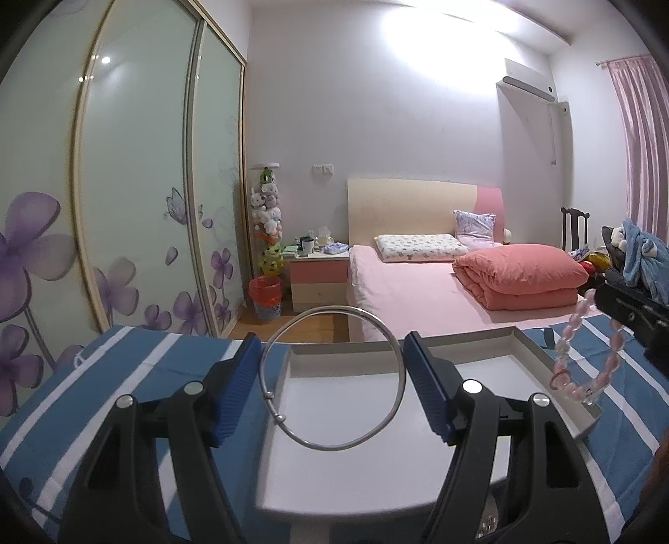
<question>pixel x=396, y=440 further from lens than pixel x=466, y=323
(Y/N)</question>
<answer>N</answer>
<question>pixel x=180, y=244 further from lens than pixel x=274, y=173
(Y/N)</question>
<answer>N</answer>
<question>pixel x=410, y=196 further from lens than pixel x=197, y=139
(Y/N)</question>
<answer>Y</answer>
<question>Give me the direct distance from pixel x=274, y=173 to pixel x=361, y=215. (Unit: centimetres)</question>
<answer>around 80.8 cm</answer>
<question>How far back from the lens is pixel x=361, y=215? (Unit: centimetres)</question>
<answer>around 201.8 cm</answer>
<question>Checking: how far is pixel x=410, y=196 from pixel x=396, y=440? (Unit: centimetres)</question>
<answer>around 201.4 cm</answer>
